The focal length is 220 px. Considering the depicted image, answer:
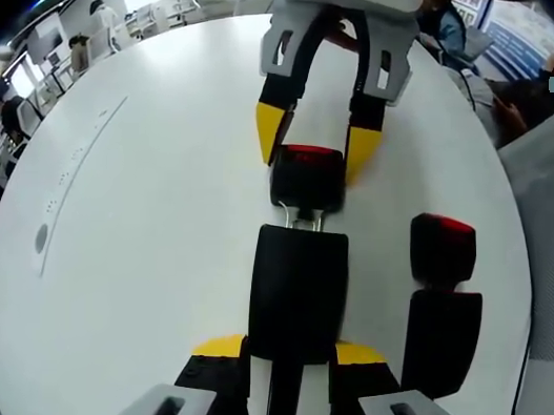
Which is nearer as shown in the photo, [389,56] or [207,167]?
[389,56]

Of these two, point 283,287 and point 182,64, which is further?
point 182,64

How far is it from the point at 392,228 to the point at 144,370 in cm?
21.5

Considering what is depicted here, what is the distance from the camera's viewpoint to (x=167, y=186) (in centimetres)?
17.5

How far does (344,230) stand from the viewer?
0.151 meters

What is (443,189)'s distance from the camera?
0.165 meters

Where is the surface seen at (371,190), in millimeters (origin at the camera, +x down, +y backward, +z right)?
(-15, -165, 74)

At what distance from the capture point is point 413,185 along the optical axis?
166mm

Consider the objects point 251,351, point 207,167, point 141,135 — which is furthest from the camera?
point 141,135

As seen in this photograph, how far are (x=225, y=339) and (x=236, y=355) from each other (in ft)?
0.050

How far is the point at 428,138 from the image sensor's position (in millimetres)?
195

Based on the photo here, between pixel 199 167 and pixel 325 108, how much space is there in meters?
0.137

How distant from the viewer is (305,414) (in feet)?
0.309

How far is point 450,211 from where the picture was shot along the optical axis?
0.155 meters

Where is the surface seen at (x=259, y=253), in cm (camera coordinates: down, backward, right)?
(2.4, -11.4, -0.9)

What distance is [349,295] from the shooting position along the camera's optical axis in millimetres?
130

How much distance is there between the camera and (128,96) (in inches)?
10.52

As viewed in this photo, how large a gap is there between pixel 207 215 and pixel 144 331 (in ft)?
0.331

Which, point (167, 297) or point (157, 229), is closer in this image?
point (167, 297)

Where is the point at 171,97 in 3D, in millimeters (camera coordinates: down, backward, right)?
(-148, -242, -137)

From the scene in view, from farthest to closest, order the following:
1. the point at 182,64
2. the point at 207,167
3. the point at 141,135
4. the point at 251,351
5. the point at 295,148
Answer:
the point at 182,64 > the point at 141,135 > the point at 207,167 > the point at 295,148 > the point at 251,351

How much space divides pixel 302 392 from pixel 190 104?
11.53 inches

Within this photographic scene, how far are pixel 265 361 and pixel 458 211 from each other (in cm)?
20.3
